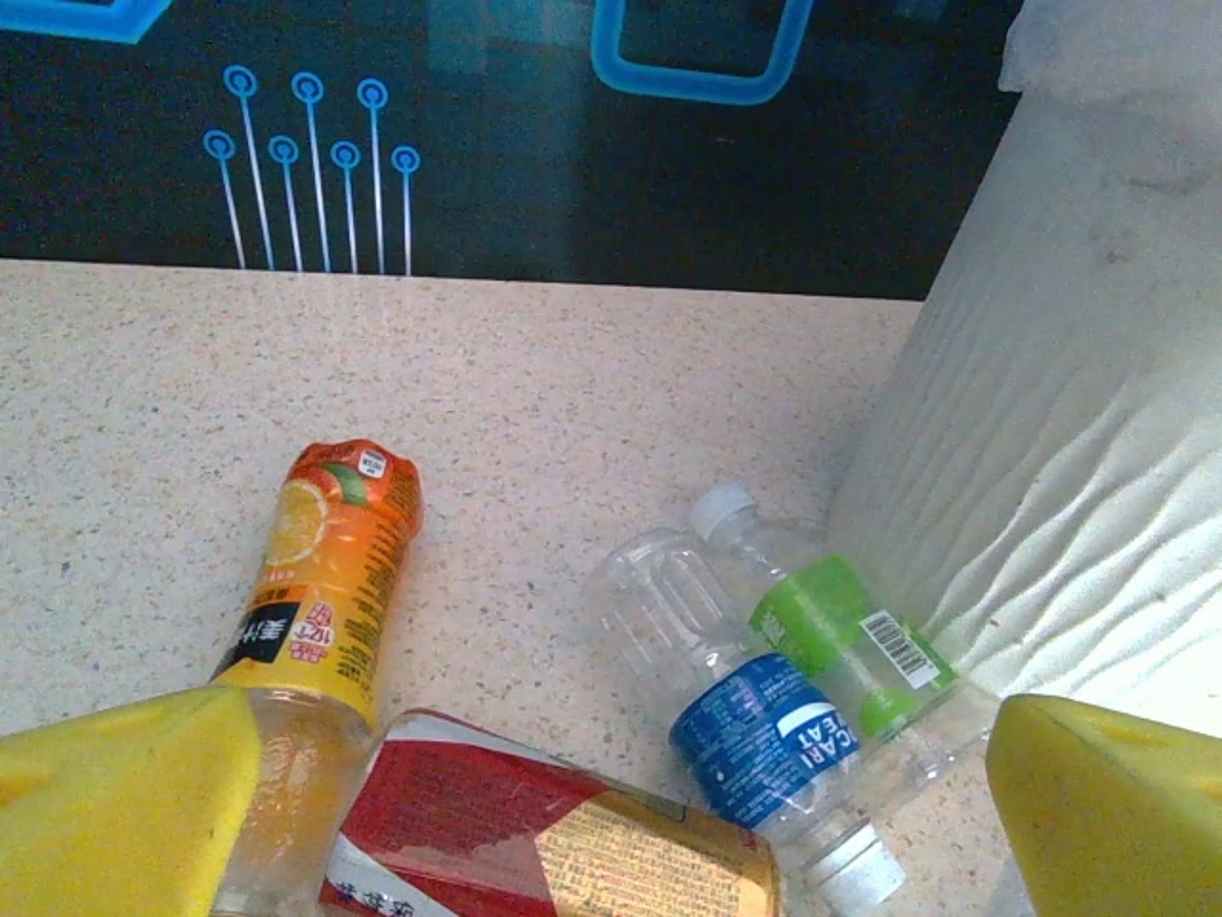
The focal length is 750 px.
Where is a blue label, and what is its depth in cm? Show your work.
Position in the image: (760, 734)
Opposite edges: (699, 782), (820, 691)
Size in pixels = √((820 − 699)² + (782 − 691)²) = 151 px
Physical size ≈ 5.8 cm
Distance = focal length × physical size / size in pixels = 750 × 5.8 / 151 = 28.8 cm
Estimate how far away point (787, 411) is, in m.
0.50
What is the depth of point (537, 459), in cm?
43.0
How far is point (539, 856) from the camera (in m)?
0.23
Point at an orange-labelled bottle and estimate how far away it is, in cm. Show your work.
Position in the image: (302, 650)
Opposite edges: (221, 662), (372, 694)
Size in pixels = √((372 − 221)² + (694 − 662)²) = 154 px
Physical size ≈ 5.4 cm
Distance = focal length × physical size / size in pixels = 750 × 5.4 / 154 = 26.3 cm
